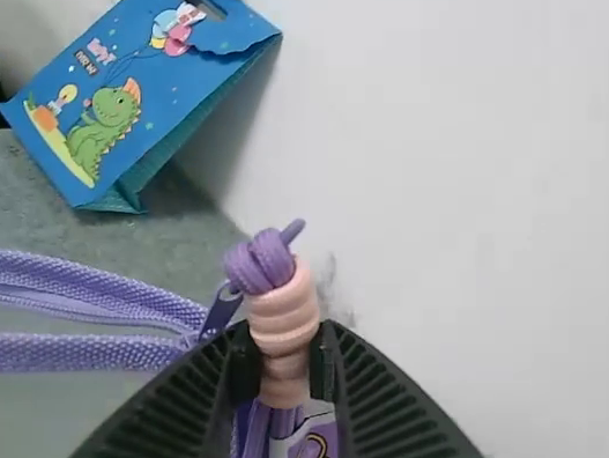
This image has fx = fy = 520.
The camera depth at the plain white wall near (460,128) is 40.5 centimetres.
Of the two, the spot at pixel (272,127) and the spot at pixel (510,39), the farther is the spot at pixel (272,127).
Comparing how far the spot at pixel (32,168) and the spot at pixel (536,443) are from the camera, the farther is the spot at pixel (32,168).
Measured from the camera, the green dinosaur near (131,94) is 51.7 centimetres away.
